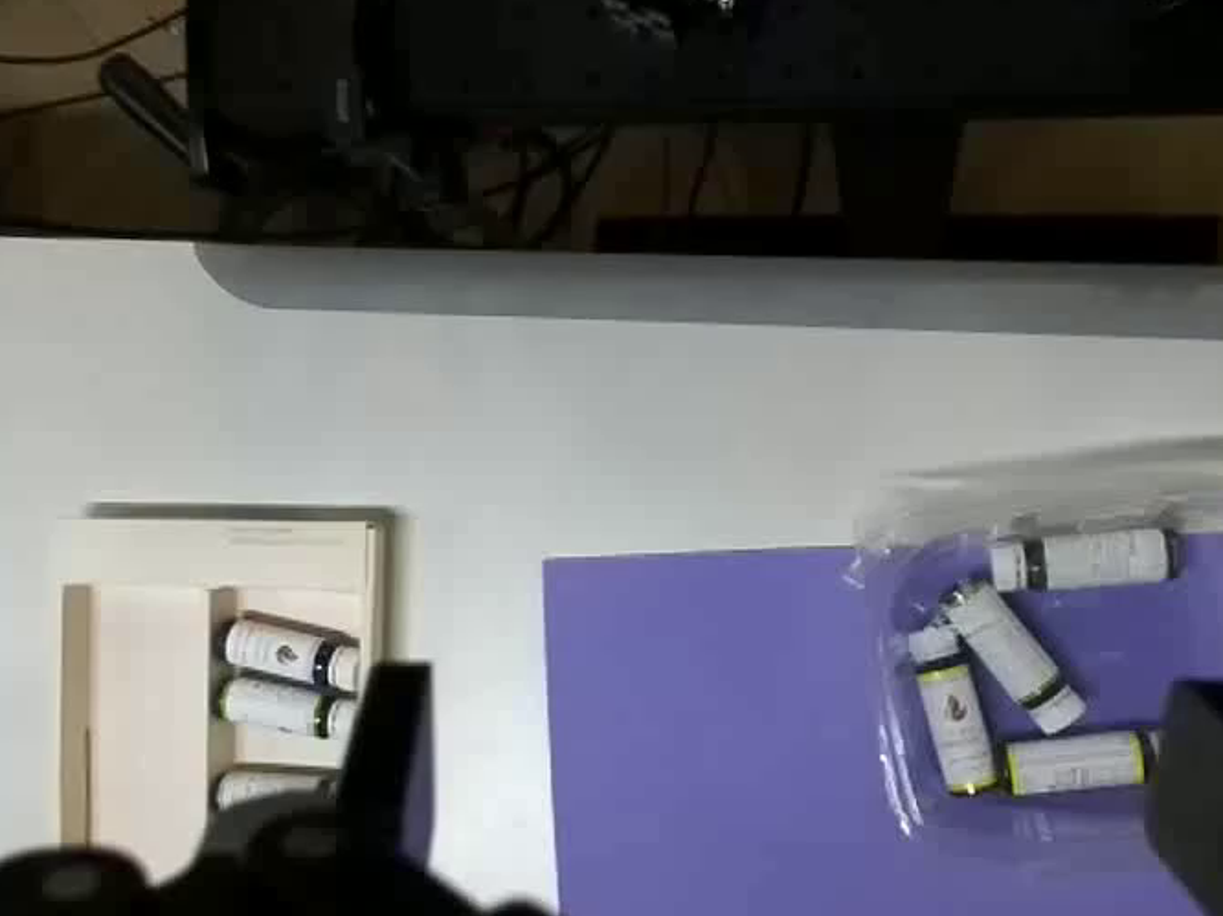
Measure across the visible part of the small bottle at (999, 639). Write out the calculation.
Physical span ≈ 7.9 cm
Opposite edges: (957, 587), (1069, 726)
Apparent span = √((1069 - 957)² + (726 - 587)²) = 179 px
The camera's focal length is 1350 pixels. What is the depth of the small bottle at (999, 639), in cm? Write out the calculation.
Distance = focal length · physical span / apparent span = 1350 · 7.9 / 179 = 59.6 cm
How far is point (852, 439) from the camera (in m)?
0.648
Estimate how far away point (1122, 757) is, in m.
0.598
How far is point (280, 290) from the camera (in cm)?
71.7
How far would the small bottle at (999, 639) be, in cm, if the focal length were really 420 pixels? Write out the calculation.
Distance = focal length · physical span / apparent span = 420 · 7.9 / 179 = 18.5 cm
